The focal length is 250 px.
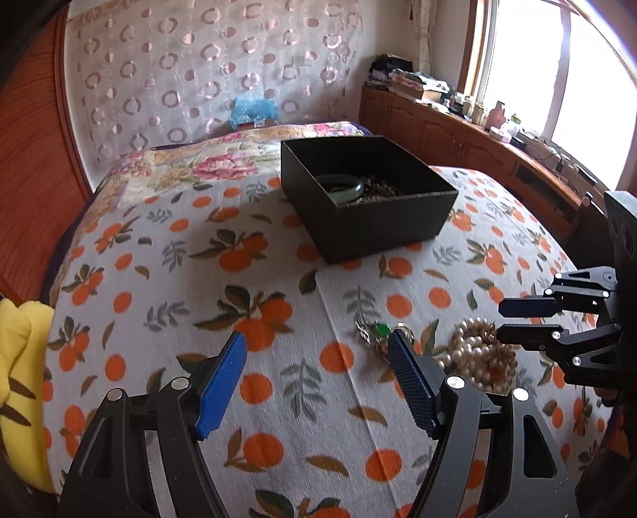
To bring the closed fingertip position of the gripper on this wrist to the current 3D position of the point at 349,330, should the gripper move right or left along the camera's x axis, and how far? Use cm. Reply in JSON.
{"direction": "right", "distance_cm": 2.1}

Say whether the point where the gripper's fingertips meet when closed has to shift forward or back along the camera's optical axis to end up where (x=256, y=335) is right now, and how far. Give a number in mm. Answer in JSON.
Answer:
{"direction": "forward", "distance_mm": 19}

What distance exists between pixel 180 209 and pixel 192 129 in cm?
184.0

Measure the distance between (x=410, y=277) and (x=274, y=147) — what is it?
1073 millimetres

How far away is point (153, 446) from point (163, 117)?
205.4cm

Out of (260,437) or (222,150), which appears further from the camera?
(222,150)

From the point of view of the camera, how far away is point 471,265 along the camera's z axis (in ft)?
0.681

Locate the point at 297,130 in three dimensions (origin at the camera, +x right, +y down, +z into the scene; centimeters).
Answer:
(-10.9, -76.0, 117.3)

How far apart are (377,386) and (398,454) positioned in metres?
0.046

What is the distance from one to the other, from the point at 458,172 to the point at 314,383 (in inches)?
15.92

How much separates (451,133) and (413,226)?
1473mm

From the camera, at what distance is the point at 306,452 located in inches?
4.16

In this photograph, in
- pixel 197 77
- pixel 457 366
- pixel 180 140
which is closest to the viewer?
pixel 457 366

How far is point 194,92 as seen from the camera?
128.7 cm

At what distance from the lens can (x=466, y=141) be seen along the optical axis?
1102 mm

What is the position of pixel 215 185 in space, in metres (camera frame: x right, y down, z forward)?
(-0.119, -0.100, 0.256)

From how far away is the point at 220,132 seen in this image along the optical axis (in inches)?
63.87

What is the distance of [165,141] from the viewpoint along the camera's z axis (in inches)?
57.31

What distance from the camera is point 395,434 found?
0.114 meters

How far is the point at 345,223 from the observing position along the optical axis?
161 millimetres

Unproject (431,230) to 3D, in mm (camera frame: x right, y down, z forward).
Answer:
(108, -38, 213)

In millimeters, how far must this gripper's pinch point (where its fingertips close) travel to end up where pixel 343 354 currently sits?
28

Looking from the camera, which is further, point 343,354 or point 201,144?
point 201,144

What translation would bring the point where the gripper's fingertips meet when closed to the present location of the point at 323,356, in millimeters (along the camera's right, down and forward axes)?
(4, 17, 14)

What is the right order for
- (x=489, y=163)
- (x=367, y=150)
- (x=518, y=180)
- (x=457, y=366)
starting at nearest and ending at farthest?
(x=457, y=366) < (x=367, y=150) < (x=518, y=180) < (x=489, y=163)

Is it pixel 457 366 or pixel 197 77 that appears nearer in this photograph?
pixel 457 366

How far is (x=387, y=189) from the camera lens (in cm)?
24.3
